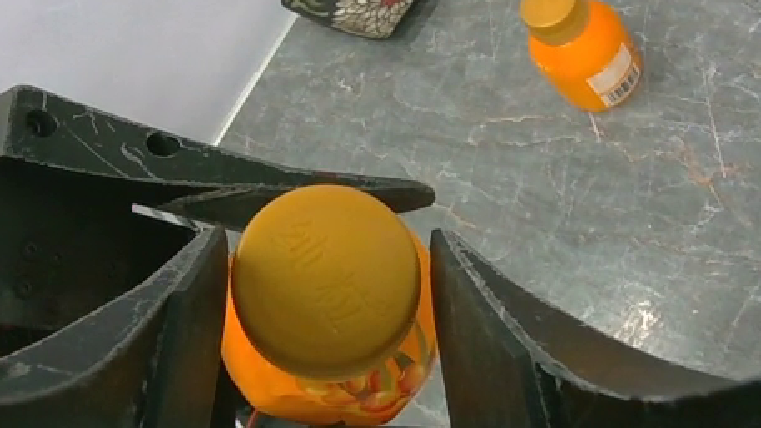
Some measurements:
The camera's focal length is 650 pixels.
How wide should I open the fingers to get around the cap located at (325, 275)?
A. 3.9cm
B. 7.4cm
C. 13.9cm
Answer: A. 3.9cm
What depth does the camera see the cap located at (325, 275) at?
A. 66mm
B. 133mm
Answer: B. 133mm
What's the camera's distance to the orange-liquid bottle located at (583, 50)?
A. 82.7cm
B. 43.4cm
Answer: B. 43.4cm
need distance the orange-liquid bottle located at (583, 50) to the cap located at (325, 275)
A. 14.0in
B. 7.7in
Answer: A. 14.0in
